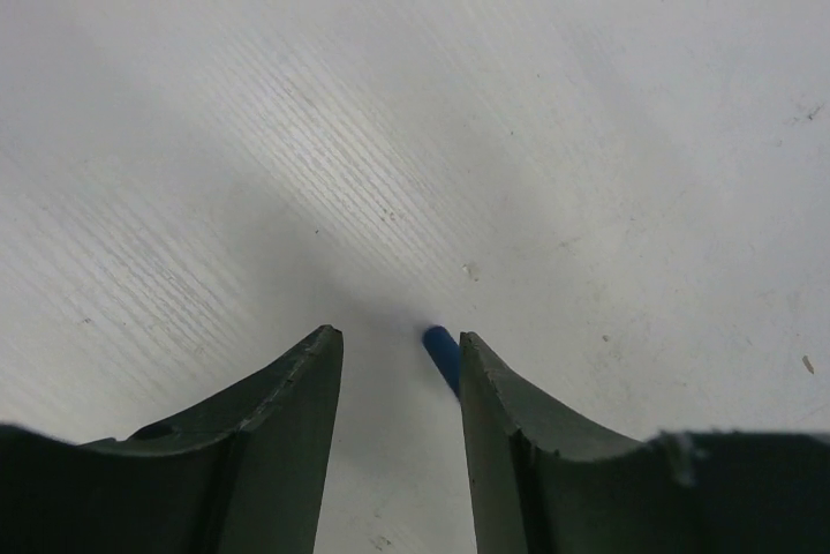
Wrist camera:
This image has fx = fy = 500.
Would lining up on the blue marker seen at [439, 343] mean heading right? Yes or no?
Yes.
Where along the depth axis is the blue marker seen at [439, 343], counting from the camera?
199 mm.
